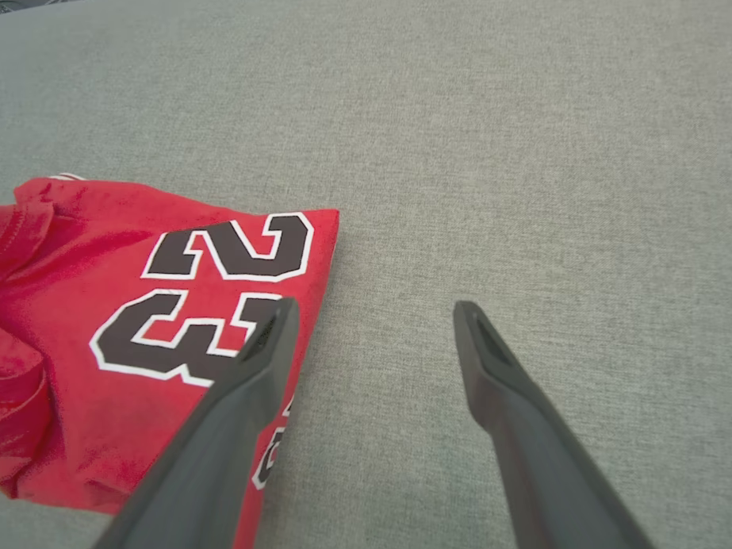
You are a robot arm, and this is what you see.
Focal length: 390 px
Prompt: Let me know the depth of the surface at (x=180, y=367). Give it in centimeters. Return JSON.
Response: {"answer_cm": 15.2}

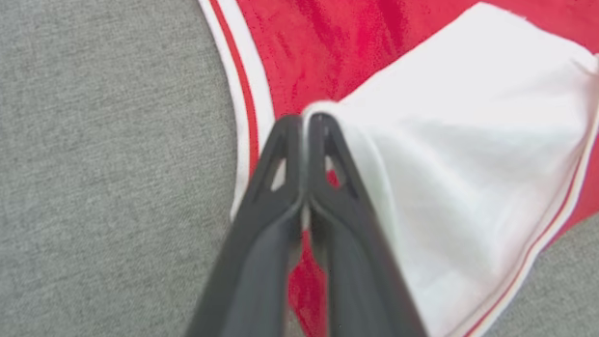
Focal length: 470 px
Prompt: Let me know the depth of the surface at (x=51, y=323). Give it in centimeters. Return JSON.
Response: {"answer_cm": 16.6}

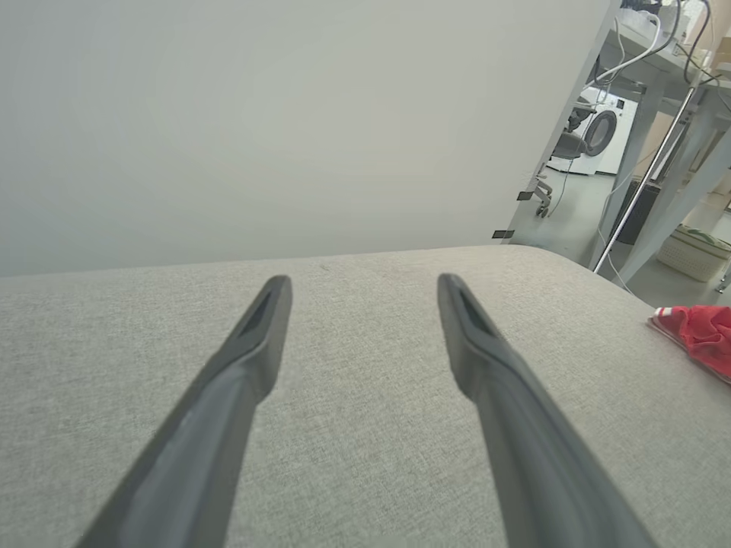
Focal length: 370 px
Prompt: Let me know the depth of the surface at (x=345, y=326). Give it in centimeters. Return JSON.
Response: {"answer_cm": 29.3}

